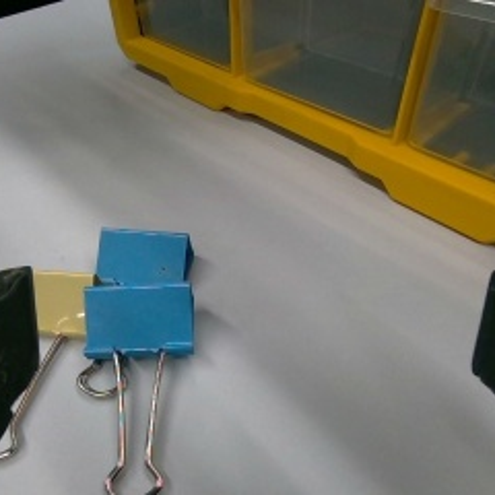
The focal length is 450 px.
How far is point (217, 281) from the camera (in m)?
0.206
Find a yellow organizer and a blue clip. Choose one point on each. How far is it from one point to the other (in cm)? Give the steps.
Yellow organizer: pixel (475, 97), depth ≈ 18.9 cm
Blue clip: pixel (145, 256), depth ≈ 20.0 cm
Gap in the image plane ≈ 15.7 cm
Depth gap = 20.0 - 18.9 = 1.1 cm
Total distance = sqrt(gap in the image plane^2 + depth gap^2) = sqrt(15.7^2 + 1.1^2) = 15.7 cm
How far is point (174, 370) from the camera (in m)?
0.176
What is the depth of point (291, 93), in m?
0.267
